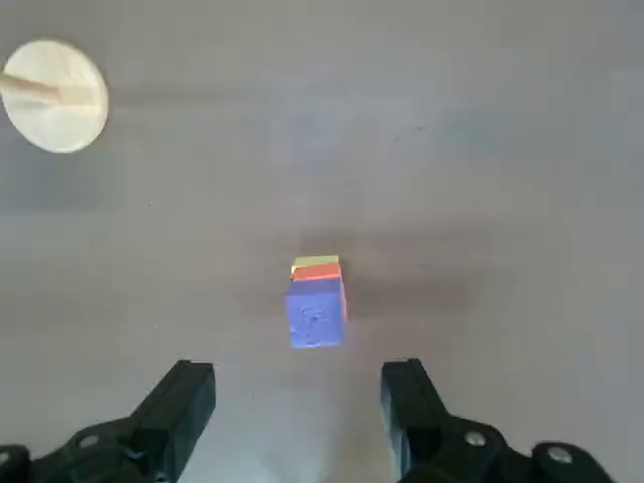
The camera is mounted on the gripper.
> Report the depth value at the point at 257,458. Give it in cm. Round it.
66
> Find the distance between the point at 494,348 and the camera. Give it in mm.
594
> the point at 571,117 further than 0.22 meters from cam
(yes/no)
yes
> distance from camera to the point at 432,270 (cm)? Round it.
57
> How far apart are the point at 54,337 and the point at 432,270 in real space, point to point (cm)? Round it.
61
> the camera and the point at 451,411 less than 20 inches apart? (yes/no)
no
